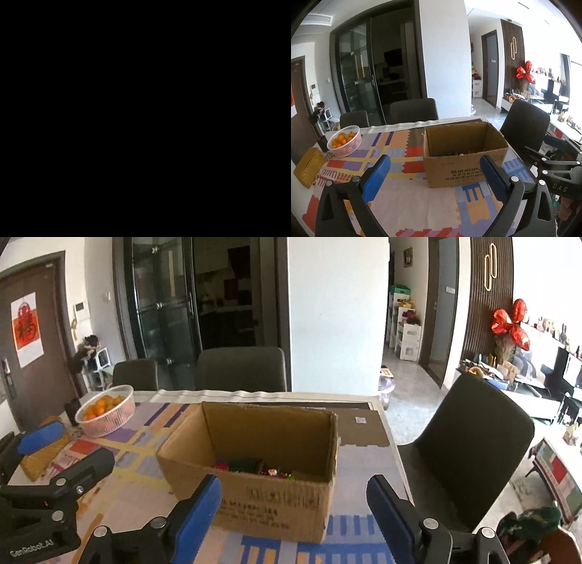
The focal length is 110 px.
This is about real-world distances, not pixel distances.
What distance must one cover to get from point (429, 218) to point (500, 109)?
2749mm

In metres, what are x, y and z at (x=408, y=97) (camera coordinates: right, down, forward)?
(-0.414, -0.410, 1.672)

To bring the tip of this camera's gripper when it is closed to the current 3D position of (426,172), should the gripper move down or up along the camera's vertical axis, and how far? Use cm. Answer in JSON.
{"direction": "down", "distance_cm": 9.0}

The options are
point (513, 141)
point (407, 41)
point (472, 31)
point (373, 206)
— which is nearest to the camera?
point (373, 206)

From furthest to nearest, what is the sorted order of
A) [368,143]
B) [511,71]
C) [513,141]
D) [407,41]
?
[511,71] → [407,41] → [513,141] → [368,143]

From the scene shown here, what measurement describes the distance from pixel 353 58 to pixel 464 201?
200.8 centimetres

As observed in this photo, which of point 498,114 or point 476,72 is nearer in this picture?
point 498,114

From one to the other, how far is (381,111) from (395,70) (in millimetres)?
711

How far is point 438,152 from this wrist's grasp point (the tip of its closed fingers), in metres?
0.304

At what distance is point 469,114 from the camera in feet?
5.153

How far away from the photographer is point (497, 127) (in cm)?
188.2

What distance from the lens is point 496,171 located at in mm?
78

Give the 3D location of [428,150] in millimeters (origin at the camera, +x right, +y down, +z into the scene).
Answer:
(-23, 92, 383)

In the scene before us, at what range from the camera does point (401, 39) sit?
3.954ft

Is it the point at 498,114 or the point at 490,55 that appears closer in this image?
the point at 498,114

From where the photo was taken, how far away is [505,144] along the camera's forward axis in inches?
10.41

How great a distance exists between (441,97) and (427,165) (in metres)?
1.249

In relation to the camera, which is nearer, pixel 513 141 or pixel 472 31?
pixel 513 141

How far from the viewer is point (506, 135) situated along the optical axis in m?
0.780

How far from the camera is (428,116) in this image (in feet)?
2.714

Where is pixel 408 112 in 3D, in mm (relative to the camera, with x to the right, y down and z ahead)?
(-205, -86, 817)

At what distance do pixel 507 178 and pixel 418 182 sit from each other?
0.338 meters

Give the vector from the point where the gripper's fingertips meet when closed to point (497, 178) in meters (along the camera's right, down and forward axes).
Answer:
(0.050, 0.009, -0.058)

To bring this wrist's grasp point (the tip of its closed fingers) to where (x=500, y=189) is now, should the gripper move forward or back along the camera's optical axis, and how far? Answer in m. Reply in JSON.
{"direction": "back", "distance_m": 0.067}

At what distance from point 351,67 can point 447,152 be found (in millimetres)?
1830

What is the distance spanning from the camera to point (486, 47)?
2.582m

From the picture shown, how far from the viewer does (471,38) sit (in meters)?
3.021
